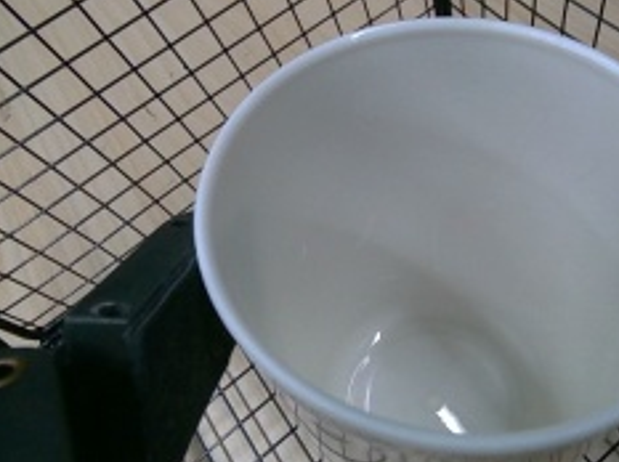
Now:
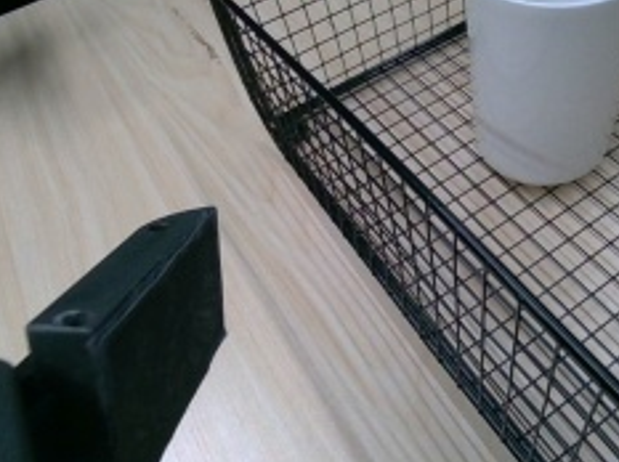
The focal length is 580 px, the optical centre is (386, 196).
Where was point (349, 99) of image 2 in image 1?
hidden
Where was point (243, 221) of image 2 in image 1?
out of view
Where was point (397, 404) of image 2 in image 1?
out of view
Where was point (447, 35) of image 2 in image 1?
hidden
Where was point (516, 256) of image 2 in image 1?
out of view
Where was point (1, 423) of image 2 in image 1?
on the gripper
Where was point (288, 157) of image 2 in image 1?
hidden
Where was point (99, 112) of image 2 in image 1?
out of view
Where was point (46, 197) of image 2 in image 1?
out of view
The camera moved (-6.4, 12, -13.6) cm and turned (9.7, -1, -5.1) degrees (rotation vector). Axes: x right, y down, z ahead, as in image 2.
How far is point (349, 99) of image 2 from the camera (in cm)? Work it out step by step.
Same point in image 1: hidden, so can't triangulate
Depth ≈ 35.4 cm
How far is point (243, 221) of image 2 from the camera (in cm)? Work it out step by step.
Same point in image 1: out of view, so can't triangulate
Depth ≈ 30.3 cm
